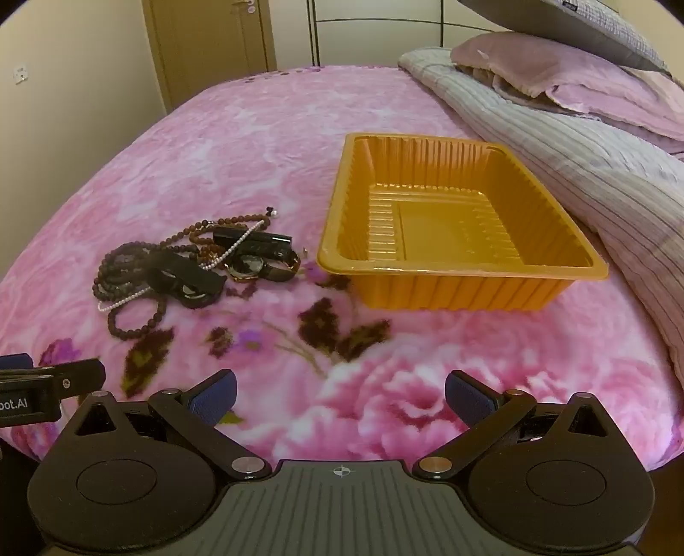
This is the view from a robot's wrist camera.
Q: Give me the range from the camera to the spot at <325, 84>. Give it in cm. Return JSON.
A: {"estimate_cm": 86.9}
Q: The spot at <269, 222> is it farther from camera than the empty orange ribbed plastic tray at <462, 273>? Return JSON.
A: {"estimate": true}
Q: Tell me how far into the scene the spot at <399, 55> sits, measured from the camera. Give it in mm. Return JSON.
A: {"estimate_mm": 1754}
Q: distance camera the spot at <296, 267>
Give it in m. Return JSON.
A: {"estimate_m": 0.262}
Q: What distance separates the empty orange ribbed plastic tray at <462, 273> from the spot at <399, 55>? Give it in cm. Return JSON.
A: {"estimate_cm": 230.9}
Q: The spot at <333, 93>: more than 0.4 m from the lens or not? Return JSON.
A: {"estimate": true}
